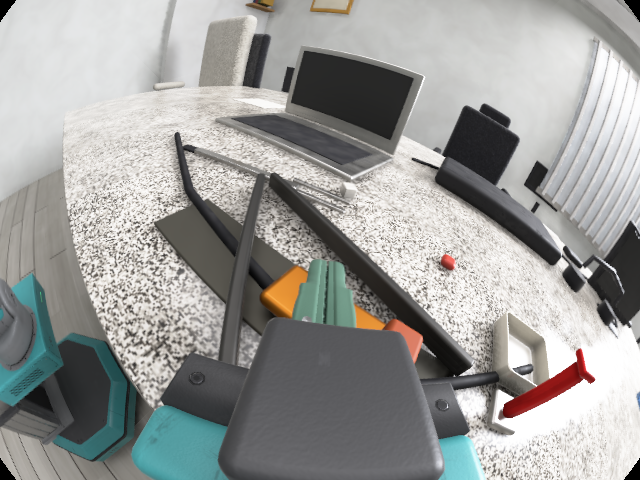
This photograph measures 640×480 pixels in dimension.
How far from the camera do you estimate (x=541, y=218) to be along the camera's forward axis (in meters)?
1.61

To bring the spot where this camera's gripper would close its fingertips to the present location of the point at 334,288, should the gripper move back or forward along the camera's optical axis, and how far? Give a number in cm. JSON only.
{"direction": "back", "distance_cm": 4.1}

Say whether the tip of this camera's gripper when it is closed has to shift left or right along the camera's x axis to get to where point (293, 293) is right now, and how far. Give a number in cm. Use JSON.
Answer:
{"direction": "left", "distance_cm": 2.4}

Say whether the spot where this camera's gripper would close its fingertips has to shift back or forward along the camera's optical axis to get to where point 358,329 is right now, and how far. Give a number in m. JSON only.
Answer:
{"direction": "back", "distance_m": 0.119}

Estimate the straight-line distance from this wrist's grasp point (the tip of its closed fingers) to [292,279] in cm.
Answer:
3.2

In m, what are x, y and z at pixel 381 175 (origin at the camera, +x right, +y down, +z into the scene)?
(0.142, -0.149, 0.511)

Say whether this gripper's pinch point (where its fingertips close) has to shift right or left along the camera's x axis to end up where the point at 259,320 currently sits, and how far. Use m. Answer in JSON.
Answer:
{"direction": "left", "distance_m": 0.052}

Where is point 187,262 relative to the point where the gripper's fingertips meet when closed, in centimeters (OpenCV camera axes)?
(-12.7, -0.2, 2.4)

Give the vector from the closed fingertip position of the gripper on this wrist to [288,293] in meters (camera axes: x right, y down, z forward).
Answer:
(-0.028, 0.018, 0.005)

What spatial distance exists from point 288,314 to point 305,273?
0.04 metres

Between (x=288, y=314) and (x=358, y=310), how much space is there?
0.182 ft

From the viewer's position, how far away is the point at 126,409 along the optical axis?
1.357 feet

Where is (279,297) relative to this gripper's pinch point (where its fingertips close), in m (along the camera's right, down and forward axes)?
(-0.034, 0.020, 0.000)

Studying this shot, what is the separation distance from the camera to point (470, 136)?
1.54 m

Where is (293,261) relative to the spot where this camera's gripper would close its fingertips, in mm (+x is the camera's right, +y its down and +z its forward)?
(-31, 0, 69)

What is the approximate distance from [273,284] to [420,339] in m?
0.12

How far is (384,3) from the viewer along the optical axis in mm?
1471

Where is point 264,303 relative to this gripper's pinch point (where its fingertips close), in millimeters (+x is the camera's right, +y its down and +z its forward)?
(-46, 25, -2)

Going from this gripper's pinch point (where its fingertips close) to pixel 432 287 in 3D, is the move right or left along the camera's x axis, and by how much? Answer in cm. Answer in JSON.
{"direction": "right", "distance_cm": 13.4}

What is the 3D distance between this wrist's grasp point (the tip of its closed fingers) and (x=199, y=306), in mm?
108
